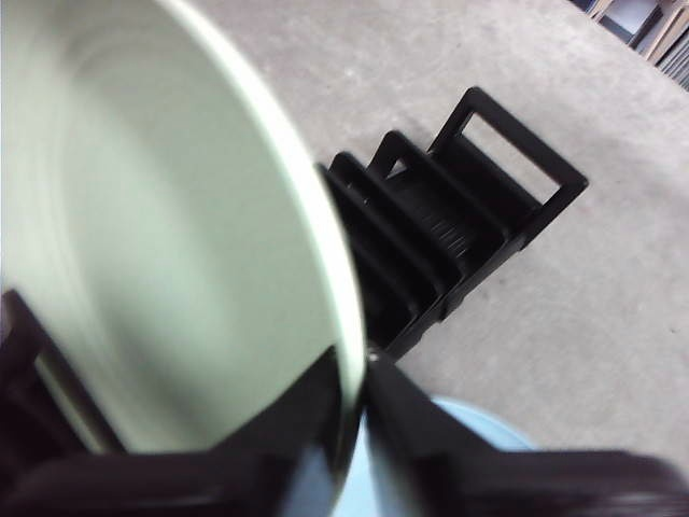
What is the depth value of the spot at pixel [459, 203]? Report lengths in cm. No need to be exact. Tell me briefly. About 32 centimeters from the camera.
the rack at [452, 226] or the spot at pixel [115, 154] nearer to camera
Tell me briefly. the spot at pixel [115, 154]
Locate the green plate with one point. [162, 247]
